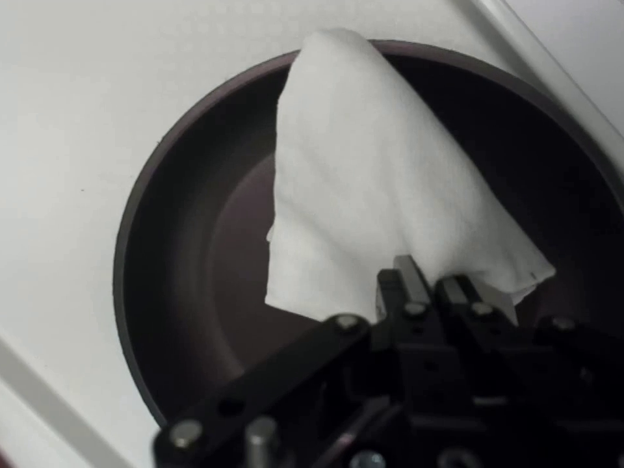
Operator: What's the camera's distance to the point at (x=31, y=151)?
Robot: 13.9 inches
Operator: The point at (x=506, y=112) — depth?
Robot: 10.4 inches
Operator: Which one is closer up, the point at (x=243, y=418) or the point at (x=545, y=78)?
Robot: the point at (x=243, y=418)
